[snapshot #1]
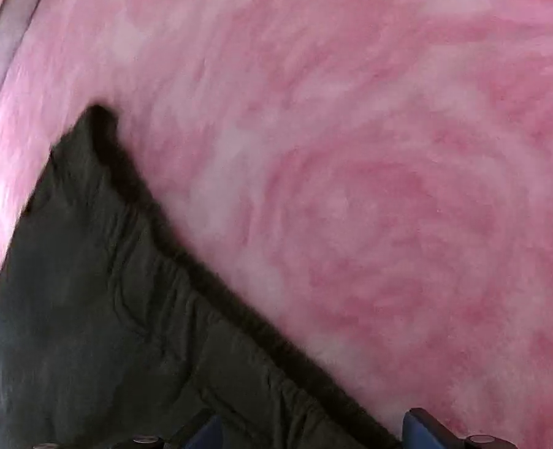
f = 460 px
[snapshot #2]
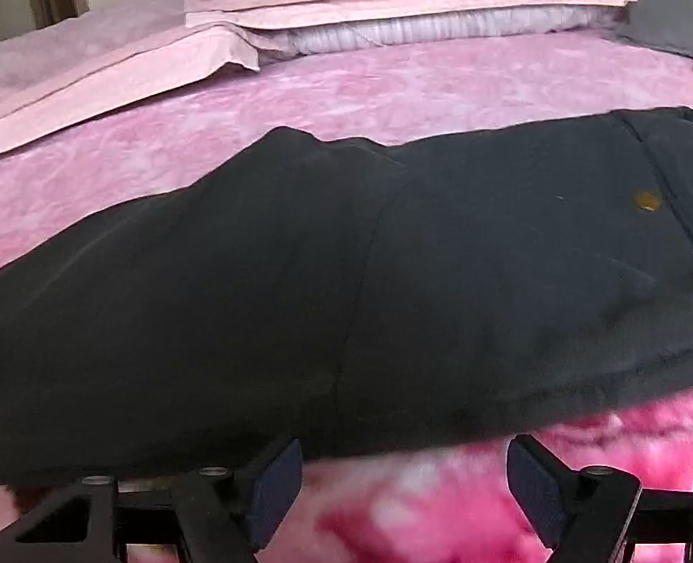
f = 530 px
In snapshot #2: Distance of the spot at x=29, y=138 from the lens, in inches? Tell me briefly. About 28.7 inches from the camera.
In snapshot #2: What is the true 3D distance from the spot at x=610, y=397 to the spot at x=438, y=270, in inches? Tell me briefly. I'd say 3.8 inches.
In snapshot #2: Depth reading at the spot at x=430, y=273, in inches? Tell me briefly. I'd estimate 9.5 inches.
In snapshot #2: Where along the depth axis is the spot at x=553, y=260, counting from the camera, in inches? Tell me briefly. Looks like 9.0 inches.
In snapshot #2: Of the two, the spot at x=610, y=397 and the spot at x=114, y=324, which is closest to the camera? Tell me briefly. The spot at x=610, y=397 is nearer.
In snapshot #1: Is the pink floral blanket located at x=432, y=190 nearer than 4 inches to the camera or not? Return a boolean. False
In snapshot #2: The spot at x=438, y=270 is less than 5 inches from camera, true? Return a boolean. False
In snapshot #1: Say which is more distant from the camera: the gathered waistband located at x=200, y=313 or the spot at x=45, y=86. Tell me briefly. The spot at x=45, y=86 is more distant.
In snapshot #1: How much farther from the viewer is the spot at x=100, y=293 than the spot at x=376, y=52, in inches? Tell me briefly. The spot at x=100, y=293 sits 4.0 inches further back.
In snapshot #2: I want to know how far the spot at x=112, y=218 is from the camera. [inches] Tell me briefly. It's roughly 12.4 inches from the lens.
